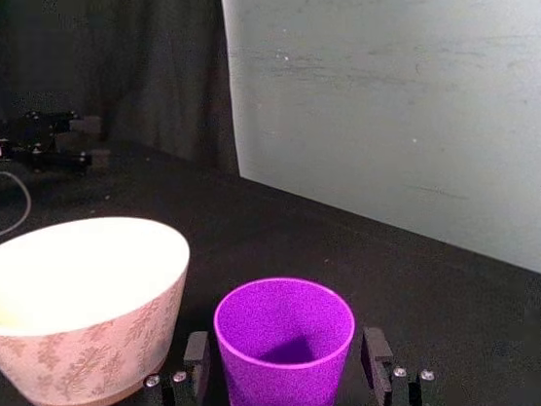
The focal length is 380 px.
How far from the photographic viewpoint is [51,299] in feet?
0.88

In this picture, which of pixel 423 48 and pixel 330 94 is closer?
pixel 423 48

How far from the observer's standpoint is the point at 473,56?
61.5 centimetres

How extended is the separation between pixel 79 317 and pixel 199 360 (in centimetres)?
17.6

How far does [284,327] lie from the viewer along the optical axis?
0.22 meters

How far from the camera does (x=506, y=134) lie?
2.015 feet

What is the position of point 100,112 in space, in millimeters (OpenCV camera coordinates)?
(-389, -207, 861)

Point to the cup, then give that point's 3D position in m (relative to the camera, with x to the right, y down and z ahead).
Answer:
(284, 341), at (0.008, 0.080, 0.221)

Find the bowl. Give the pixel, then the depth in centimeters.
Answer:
(76,348), 17.9 centimeters

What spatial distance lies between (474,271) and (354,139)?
0.47m

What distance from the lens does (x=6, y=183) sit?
57.7cm

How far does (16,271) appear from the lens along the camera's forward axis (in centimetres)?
24.8

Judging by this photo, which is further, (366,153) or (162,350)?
(366,153)

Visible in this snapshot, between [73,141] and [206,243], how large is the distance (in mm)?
580

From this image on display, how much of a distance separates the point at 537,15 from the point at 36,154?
671 millimetres

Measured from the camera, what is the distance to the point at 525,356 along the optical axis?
10.80 inches

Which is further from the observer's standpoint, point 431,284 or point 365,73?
point 365,73

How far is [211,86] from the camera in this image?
3.013 feet

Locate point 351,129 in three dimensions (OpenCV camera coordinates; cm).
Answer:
(16.8, -15.4, 80.0)
